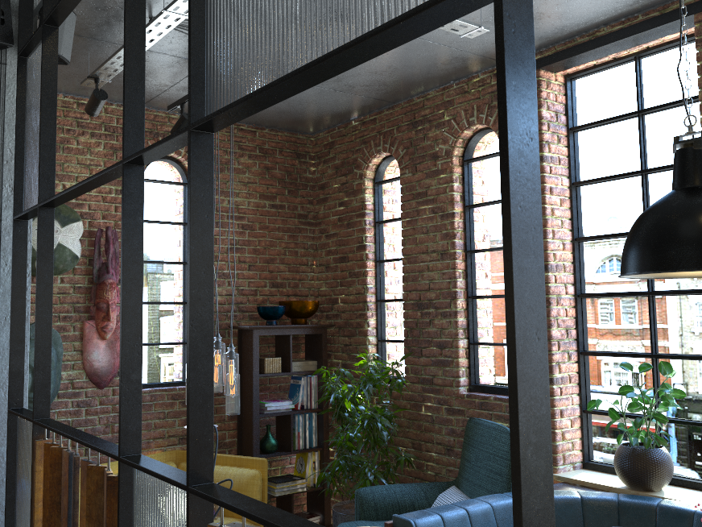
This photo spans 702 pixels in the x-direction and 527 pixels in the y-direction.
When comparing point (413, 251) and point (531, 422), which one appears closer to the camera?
point (531, 422)

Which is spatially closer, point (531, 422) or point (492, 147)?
point (531, 422)

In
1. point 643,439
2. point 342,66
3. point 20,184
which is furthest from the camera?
point 643,439

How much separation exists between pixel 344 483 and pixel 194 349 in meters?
3.77

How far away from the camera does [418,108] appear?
17.0 ft

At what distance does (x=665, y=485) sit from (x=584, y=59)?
238cm

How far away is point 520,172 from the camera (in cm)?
74

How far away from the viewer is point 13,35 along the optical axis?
3.21m

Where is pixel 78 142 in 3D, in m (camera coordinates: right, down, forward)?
(-1.93, -0.86, 4.87)

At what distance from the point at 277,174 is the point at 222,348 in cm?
259

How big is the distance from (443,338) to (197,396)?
148 inches

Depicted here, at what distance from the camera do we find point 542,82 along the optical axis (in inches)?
173

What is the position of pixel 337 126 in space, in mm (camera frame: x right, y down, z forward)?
(-115, -1145, 5912)

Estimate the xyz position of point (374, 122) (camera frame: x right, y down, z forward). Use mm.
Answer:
(179, -1095, 5546)

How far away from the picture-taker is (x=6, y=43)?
3.07 meters

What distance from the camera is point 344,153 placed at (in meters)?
5.83

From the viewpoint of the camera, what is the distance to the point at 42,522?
6.49 feet

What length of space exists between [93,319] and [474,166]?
2852mm

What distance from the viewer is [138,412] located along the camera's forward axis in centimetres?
156

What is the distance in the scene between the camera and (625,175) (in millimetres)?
4218

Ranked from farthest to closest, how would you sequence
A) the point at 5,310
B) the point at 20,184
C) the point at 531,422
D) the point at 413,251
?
the point at 413,251 > the point at 5,310 > the point at 20,184 > the point at 531,422

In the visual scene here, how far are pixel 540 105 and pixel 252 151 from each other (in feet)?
7.90

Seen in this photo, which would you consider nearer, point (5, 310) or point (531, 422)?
point (531, 422)
